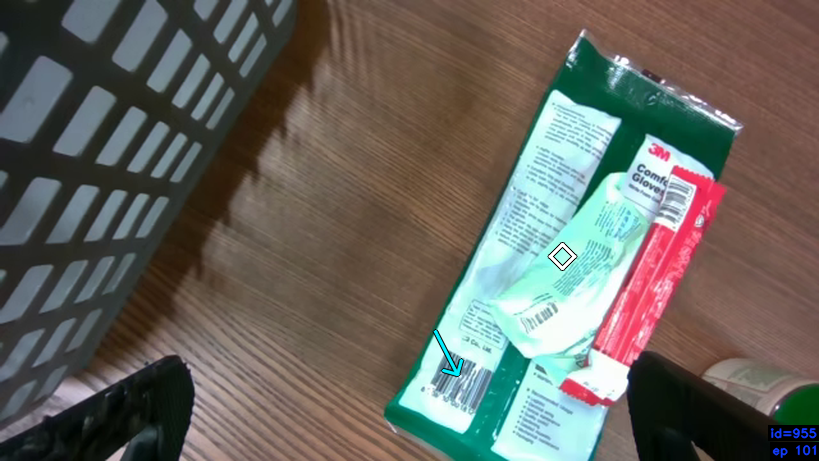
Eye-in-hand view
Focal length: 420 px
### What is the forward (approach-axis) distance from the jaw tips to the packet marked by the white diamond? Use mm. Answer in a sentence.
The forward offset of the packet marked by the white diamond from the gripper's fingertips along the approach axis is 154 millimeters.

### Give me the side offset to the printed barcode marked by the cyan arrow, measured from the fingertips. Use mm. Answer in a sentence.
The lateral move that lines the hand up with the printed barcode marked by the cyan arrow is 30 millimeters right.

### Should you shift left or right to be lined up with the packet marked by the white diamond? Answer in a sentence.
From the hand's current position, the packet marked by the white diamond is to the right.

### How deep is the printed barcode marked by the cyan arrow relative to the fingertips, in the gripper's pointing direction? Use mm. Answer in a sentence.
Ignoring sideways offset, the printed barcode marked by the cyan arrow is ahead of the fingertips along the approach axis by 131 millimeters.

